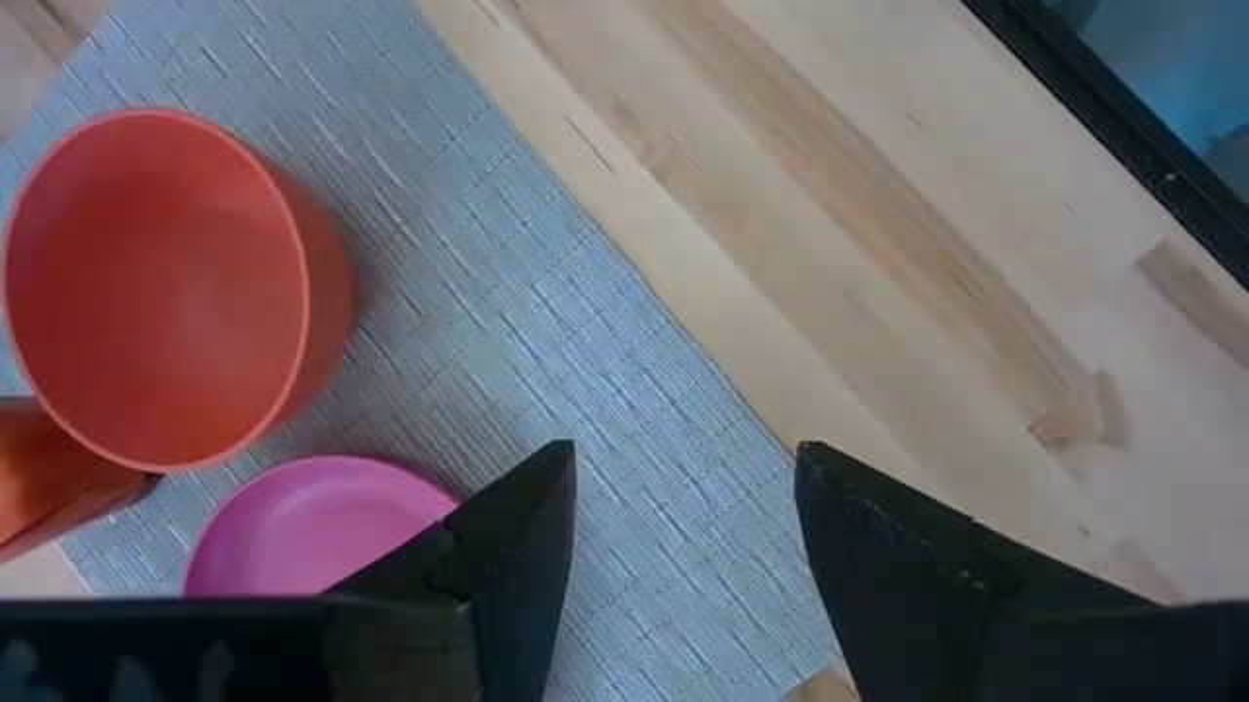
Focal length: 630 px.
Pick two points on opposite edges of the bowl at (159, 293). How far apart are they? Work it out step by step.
True span ~ 15.0 cm
Edge pixels: (37, 161), (291, 415)
Apparent span = sqrt((291 - 37)**2 + (415 - 161)**2) = 359 px
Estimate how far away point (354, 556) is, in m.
0.333
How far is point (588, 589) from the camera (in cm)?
31.2
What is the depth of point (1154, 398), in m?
0.261
